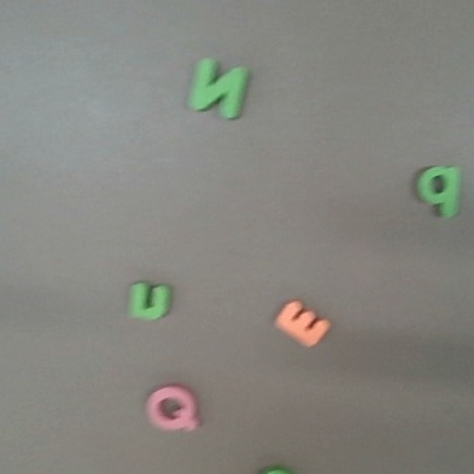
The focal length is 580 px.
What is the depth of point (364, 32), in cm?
35.9
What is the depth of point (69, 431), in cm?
42.6
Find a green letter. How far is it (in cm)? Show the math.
Pixel: (210, 90)
Opposite edges: (195, 82), (244, 95)
Apparent size = sqrt((244 - 195)^2 + (95 - 82)^2) = 51 px
Physical size: about 3.2 cm
Distance from the camera = focal length * physical size / apparent size = 580 * 3.2 / 51 = 36.4 cm
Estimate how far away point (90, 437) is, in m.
0.43
